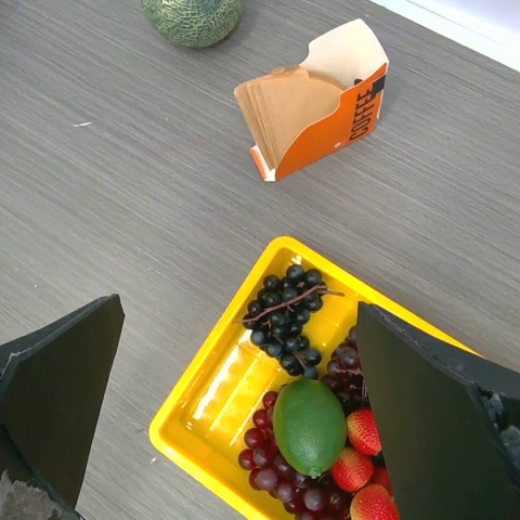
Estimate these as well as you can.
how long is the orange pack
I need it in centimeters. Just the number. 15
In the real world, how wide is the green fruit at <309, 414>? I need it in centimeters. Just the number. 7
I'd like the distance from the camera to the yellow tray. I need it in centimeters. Just the number. 47
Say the depth of the orange pack. I need it in centimeters. Just the number. 45
How far are the green fruit at <309, 414> and the yellow tray at <197, 428> from each other? I need it in centimeters. Just the number. 16
